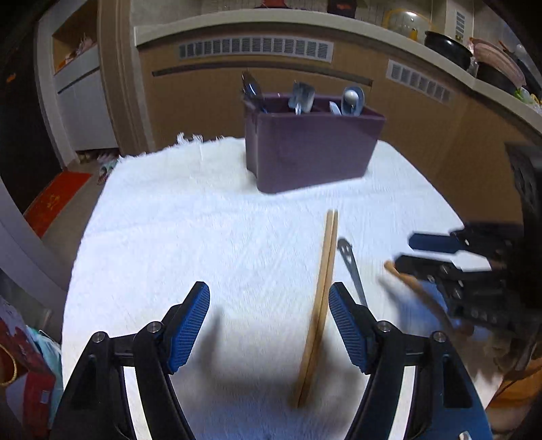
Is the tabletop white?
Yes, it is white.
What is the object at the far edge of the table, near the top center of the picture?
It is a purple bin with utensils in it.
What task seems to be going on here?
Sorting utensils into a container.
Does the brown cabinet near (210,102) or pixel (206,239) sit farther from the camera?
The brown cabinet near (210,102)
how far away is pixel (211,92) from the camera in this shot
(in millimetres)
674 mm
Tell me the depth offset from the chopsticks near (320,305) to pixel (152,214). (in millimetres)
56 mm
